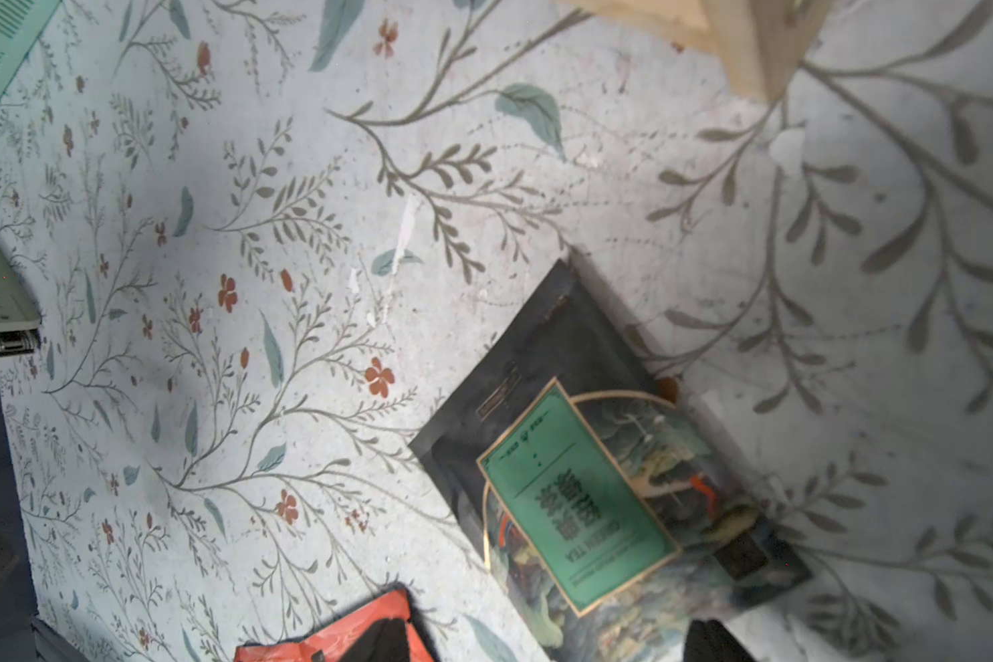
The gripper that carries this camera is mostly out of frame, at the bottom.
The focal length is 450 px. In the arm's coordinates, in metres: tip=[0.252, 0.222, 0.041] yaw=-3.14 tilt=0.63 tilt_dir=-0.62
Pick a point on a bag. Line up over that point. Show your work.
Bag: pixel (620, 535)
Going straight down, the gripper lands at: (607, 580)
Offset right in the picture ≈ 0.004 m
Offset up in the picture ≈ 0.013 m
Picture right, in the arm's axes = (cos(yaw), sin(yaw)) = (cos(-3.14), sin(-3.14)) = (-1.000, -0.002)
Picture up, in the arm's axes = (-sin(yaw), cos(yaw)) = (0.002, -1.000)
Move = offset right × picture right + offset up × picture up = 0.004 × (-1.000, -0.002) + 0.013 × (0.002, -1.000) = (-0.004, -0.013) m
Target = tip + move = (0.252, 0.222) + (-0.004, -0.013) = (0.248, 0.209) m
Length of the move = √((-0.004)² + (-0.013)²) = 0.014 m
Already lined up (within 0.02 m)? 0.014 < 0.02, so yes
